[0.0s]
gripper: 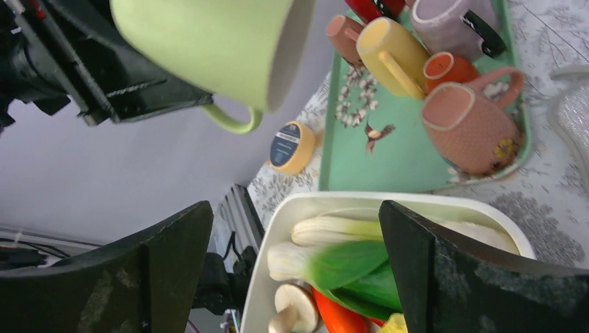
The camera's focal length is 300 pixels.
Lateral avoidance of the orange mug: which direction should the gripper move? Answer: left
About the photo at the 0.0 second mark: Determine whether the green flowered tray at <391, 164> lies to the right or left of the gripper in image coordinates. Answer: right
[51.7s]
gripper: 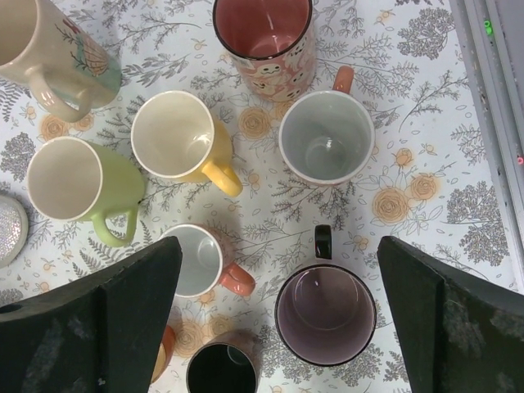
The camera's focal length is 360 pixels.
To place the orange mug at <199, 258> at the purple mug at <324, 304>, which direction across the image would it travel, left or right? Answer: right
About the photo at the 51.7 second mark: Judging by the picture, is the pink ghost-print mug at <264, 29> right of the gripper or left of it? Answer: left
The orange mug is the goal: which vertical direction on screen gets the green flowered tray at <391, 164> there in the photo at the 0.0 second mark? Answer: up
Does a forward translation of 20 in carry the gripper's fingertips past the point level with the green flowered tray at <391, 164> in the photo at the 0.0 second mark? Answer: yes
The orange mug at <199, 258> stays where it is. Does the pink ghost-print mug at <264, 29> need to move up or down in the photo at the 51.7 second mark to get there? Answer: down
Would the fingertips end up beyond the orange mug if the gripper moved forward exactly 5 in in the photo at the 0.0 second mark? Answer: no
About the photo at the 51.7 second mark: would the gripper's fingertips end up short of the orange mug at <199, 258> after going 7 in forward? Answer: no
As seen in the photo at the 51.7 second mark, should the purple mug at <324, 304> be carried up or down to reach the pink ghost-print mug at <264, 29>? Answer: up
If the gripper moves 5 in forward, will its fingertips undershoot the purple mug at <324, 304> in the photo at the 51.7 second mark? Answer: no
